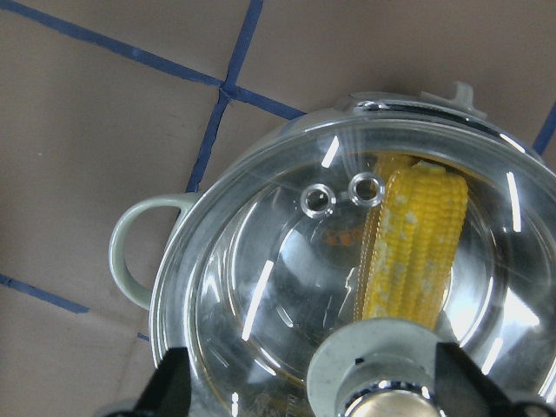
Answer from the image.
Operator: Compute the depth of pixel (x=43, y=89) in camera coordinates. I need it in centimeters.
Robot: 33.3
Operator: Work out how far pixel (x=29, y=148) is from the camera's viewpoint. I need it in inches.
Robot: 13.6
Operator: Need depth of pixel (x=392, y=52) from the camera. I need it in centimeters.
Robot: 30.3
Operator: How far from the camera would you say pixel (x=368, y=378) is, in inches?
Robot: 6.3
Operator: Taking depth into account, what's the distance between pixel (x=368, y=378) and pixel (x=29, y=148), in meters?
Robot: 0.334
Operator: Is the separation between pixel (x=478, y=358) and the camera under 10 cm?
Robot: No.
